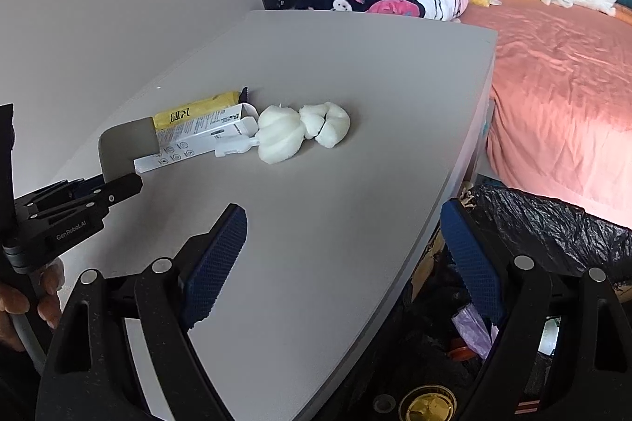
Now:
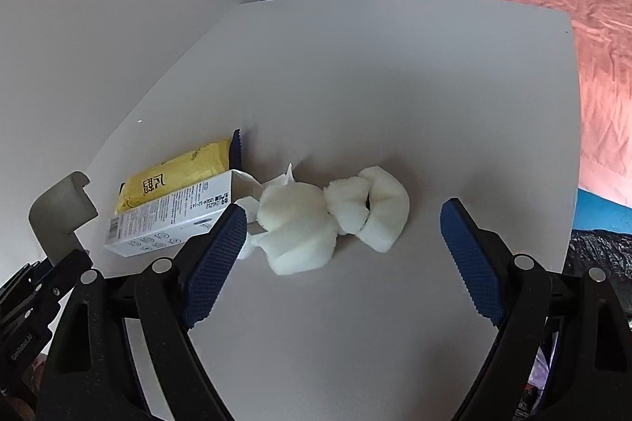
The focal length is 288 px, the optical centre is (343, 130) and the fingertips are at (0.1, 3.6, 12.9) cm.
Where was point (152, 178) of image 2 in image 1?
[179, 111]
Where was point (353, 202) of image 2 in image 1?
[316, 115]
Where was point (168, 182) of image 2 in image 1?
[192, 113]
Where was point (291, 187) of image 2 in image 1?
[281, 106]
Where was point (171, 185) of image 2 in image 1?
[195, 114]
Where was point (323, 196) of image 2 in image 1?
[298, 113]
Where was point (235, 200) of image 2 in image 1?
[243, 118]
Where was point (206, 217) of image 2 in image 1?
[220, 128]
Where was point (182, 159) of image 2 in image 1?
[204, 100]
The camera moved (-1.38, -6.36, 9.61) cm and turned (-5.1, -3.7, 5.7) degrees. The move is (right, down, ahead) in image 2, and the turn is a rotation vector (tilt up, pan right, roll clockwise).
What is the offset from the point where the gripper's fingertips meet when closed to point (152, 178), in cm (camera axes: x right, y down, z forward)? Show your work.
In image 1: (179, 111)
Lens distortion: too large to triangulate
Depth: about 17.9 cm
Right of the camera: about -14.3 cm
Down from the camera: about 3.6 cm
Offset = (right, down, depth) - fingertips = (-14.3, 3.6, 17.9) - (0.1, 3.6, 12.9) = (-14.4, 0.0, 5.0) cm
Between the fingers? no
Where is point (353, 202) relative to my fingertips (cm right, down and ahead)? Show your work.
In image 1: (316, 115)
Lens distortion: small
Corrected for the turn = (316, 115) rotated by (5.1, 3.7, -5.7) degrees = (332, 91)
Parallax in y = 91 - 202 = -111 px
Pixels from centre = 91 - 130 = -39 px
Depth = (focal length * move down - pixels from centre * move ahead) / parallax = (288 * (-6.36) - (-39) * 9.61) / (-111) = (-1831.68 - (-374.79)) / (-111) = -1456.89 / (-111) = 13.1 cm
Right of the camera = (x - centre x) * depth / focal length = (353 - 343) * 13.1 / 288 = 0.5 cm
Down from the camera = (y - centre y) * depth / focal length = (202 - 130) * 13.1 / 288 = 3.3 cm
Offset = (right, down, depth) - fingertips = (0.5, 3.3, 13.1) - (0.1, 3.6, 12.9) = (0.4, -0.3, 0.2) cm
Between the fingers? yes
